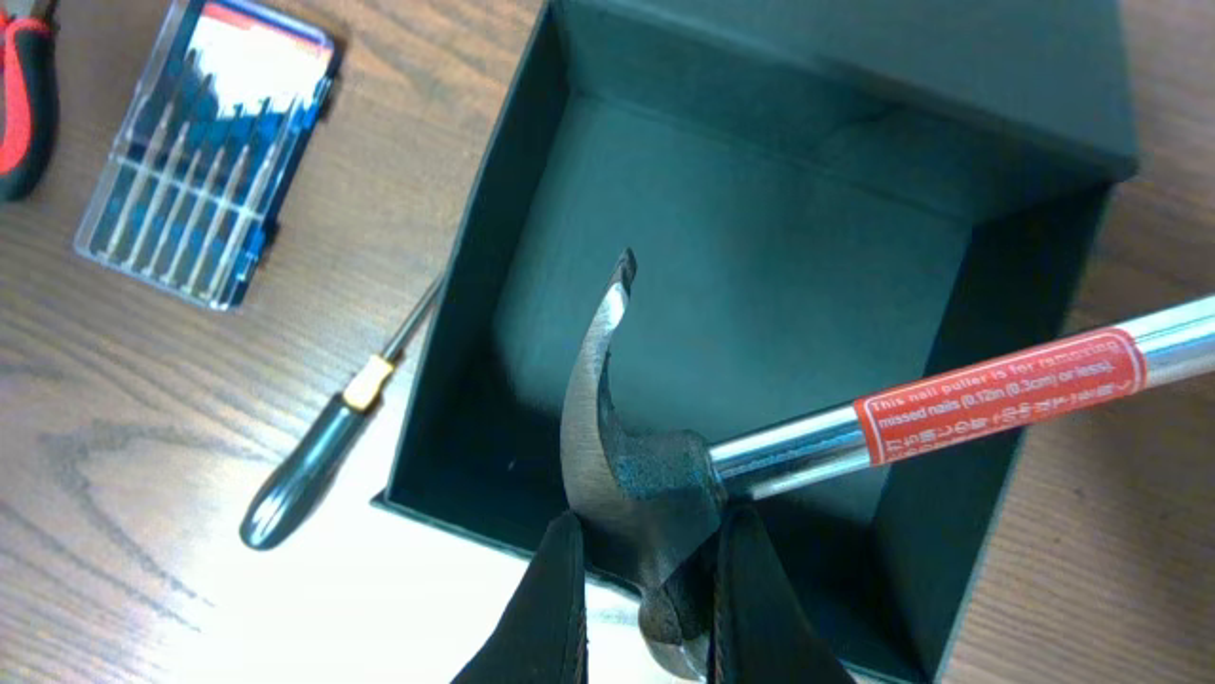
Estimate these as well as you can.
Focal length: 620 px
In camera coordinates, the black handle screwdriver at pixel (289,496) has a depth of 26.4 cm.
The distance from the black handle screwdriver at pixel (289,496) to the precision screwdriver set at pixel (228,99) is 17.9 cm.
